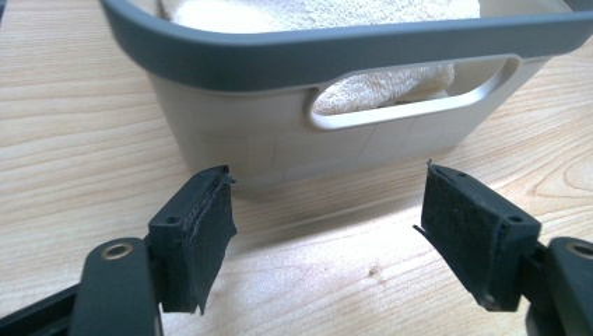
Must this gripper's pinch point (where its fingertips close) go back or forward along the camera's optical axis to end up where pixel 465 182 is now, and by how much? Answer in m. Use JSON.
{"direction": "back", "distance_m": 0.029}

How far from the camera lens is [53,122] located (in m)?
0.159

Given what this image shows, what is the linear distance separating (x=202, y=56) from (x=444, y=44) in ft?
0.236

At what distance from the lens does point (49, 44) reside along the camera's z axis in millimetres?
190

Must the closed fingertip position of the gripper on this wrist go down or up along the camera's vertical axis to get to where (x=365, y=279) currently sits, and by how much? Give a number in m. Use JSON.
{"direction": "down", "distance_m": 0.042}

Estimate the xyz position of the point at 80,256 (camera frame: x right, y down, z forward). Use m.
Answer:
(-0.090, 0.037, 0.125)

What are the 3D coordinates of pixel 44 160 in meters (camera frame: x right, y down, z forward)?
(-0.123, -0.004, 0.146)

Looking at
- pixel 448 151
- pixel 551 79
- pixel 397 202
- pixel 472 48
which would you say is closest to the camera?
pixel 472 48

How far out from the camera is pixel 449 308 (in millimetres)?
133

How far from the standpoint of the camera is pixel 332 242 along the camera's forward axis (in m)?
0.143

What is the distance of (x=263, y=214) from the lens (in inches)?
5.78

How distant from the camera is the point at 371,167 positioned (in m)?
0.171

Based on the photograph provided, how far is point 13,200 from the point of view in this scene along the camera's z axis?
13.4 cm

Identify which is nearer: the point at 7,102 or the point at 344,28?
the point at 344,28

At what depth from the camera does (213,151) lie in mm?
108

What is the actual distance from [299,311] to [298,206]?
1.90 inches

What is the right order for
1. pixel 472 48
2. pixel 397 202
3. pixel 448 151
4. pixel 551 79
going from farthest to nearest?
1. pixel 551 79
2. pixel 448 151
3. pixel 397 202
4. pixel 472 48

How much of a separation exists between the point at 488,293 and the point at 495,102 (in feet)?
0.352

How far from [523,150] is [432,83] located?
10.9 centimetres

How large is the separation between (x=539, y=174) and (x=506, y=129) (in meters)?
0.036

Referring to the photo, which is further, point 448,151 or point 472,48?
point 448,151

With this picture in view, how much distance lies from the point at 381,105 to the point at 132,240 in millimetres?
106

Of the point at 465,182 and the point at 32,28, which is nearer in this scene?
the point at 465,182

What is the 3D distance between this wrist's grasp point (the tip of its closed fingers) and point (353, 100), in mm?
38

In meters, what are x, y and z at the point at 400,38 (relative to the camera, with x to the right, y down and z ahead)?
(0.029, -0.037, 0.086)

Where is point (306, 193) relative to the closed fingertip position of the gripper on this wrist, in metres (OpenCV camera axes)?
(-0.004, 0.006, 0.043)

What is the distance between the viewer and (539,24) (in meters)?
0.100
